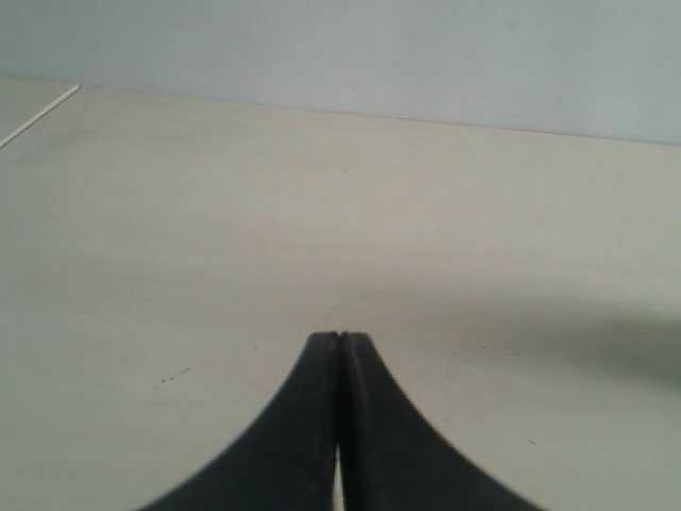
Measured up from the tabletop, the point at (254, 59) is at 5.5 centimetres.
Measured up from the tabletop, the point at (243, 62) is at 5.0 centimetres.
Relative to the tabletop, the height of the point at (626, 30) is 12.5 centimetres.
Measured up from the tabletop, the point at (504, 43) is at 9.9 centimetres.
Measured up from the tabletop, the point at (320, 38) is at 8.7 centimetres.
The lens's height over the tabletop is 26.7 centimetres.
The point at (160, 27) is 8.1 centimetres above the tabletop.
